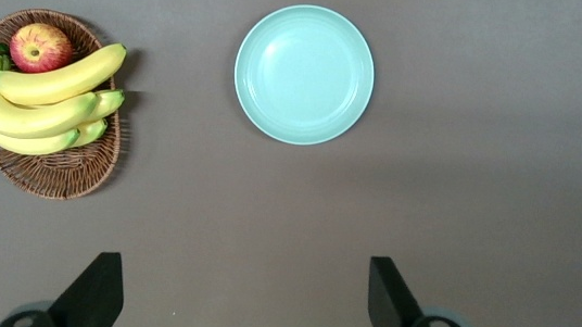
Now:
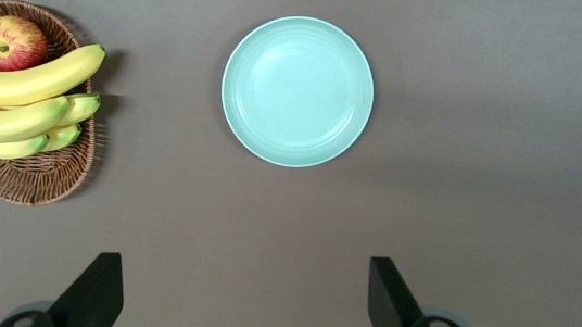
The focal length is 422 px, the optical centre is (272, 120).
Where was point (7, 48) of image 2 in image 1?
[37, 52]
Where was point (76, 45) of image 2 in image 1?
[99, 46]
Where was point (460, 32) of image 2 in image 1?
[449, 9]
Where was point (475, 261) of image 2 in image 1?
[480, 222]
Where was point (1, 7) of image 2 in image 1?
[28, 16]
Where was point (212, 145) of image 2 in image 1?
[228, 131]
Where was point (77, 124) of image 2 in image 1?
[104, 119]
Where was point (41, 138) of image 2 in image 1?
[73, 132]
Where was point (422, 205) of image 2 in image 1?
[427, 173]
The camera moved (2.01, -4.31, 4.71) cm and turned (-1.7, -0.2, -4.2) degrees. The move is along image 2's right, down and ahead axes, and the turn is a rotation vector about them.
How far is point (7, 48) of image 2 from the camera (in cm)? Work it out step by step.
In image 1: (37, 52)
Lens distortion: small
With the camera's turn undone = (37, 52) rotated by (1.7, 0.2, 4.2) degrees = (44, 22)
Disparity in x = 44 - 7 = 37 px
Pixels from centre = 44 - 272 = -228 px
Depth = (focal length * move right - pixels from centre * move ahead) / disparity = (422 * 2.01 - (-228) * 4.71) / 37 = (848.22 - (-1073.88)) / 37 = 1922.1 / 37 = 51.9 cm
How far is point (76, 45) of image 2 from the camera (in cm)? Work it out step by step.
In image 1: (99, 46)
Lens distortion: small
With the camera's turn undone = (99, 46) rotated by (1.7, 0.2, 4.2) degrees = (106, 21)
Disparity in x = 106 - 76 = 30 px
Pixels from centre = 106 - 272 = -166 px
Depth = (focal length * move right - pixels from centre * move ahead) / disparity = (422 * 2.01 - (-166) * 4.71) / 30 = (848.22 - (-781.86)) / 30 = 1630.08 / 30 = 54.3 cm
